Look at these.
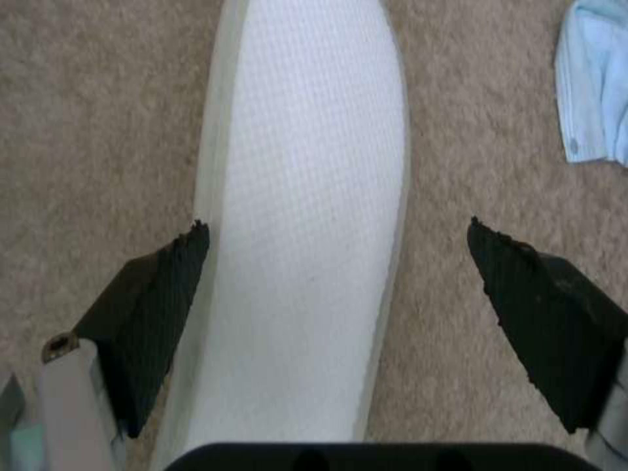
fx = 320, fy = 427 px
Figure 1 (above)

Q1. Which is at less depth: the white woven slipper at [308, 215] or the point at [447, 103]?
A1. The white woven slipper at [308, 215].

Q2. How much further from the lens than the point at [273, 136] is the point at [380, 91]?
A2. 4.0 cm.

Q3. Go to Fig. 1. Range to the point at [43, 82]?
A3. 14.8 cm.

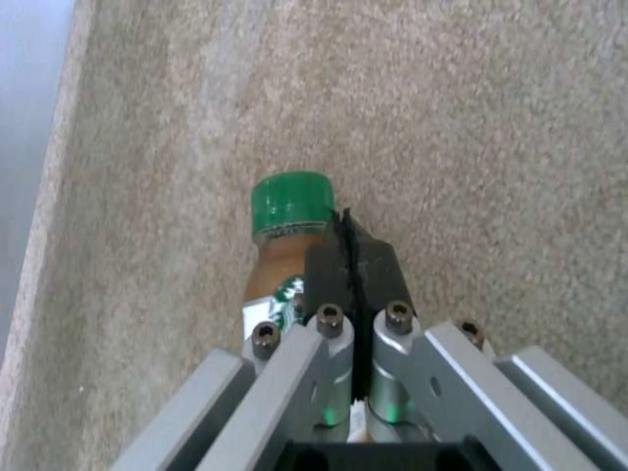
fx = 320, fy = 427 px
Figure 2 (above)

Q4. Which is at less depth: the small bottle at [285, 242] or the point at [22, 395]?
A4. The small bottle at [285, 242].

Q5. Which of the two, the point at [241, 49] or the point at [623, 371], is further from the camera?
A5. The point at [241, 49].

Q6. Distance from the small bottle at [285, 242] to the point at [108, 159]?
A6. 24.7 cm.

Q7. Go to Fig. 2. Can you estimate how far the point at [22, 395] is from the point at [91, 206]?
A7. 19.8 cm.

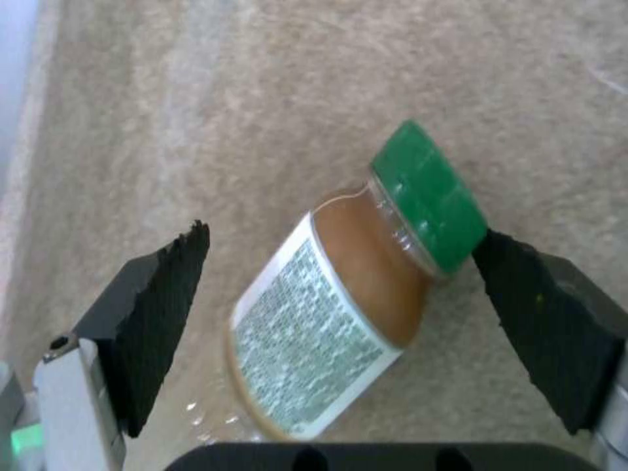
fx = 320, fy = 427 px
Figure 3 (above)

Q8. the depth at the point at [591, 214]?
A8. 10.4 cm.

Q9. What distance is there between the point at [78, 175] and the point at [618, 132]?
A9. 35.5 cm.

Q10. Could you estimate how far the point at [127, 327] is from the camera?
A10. 7.5 cm.

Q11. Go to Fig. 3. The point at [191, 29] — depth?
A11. 21.3 cm.

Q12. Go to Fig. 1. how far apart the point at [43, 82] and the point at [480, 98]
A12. 24.6 cm.

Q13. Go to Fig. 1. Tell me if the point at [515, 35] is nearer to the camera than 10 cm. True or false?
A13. False.

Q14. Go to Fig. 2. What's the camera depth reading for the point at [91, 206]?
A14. 30.1 cm.

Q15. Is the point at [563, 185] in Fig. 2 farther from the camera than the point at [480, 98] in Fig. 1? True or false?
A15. False.

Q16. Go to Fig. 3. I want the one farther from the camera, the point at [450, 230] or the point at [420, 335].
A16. The point at [420, 335].

